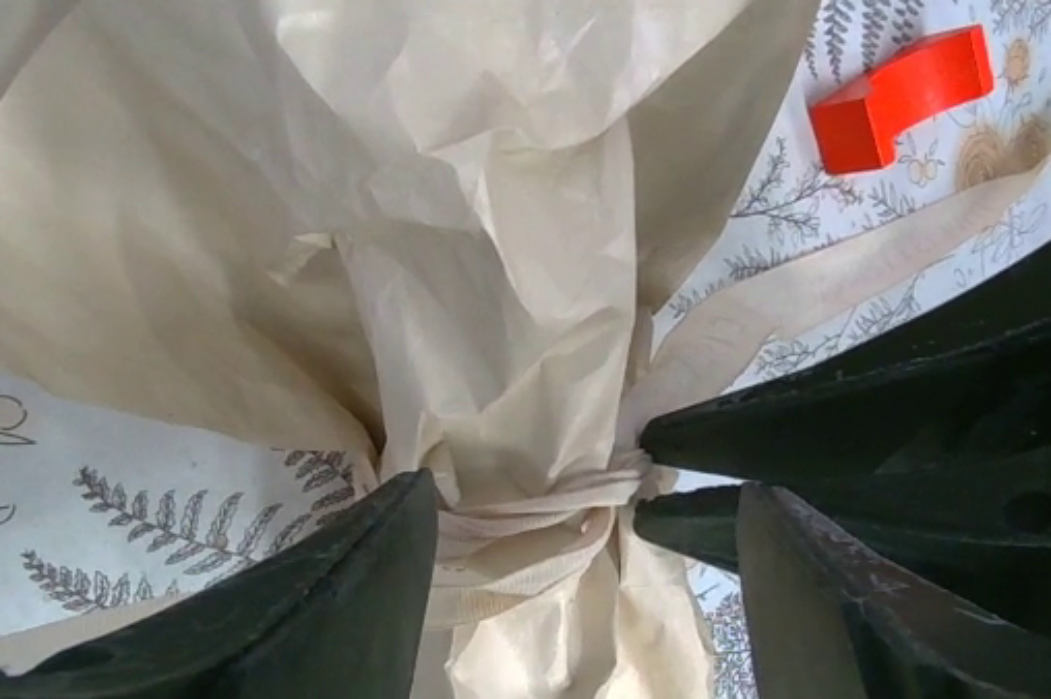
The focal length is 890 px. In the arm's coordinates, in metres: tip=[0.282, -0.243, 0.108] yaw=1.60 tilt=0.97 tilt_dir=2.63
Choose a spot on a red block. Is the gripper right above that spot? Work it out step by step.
Red block: pixel (934, 75)
Going straight down, the gripper lands at: (510, 483)
Error right in the picture ≈ 0.212 m
Error up in the picture ≈ 0.120 m
Picture right, in the arm's axes = (cos(yaw), sin(yaw)) = (cos(1.60), sin(1.60)) = (-0.029, 1.000)
Picture up, in the arm's axes = (-sin(yaw), cos(yaw)) = (-1.000, -0.029)
Move = error right × picture right + error up × picture up = 0.212 × (-0.029, 1.000) + 0.120 × (-1.000, -0.029) = (-0.126, 0.209) m
Goal = tip + move = (0.282, -0.243) + (-0.126, 0.209) = (0.156, -0.034) m
Distance to move = √((-0.126)² + 0.209²) = 0.244 m
Lined up (within 0.02 m)? 0.244 ≥ 0.02, so no
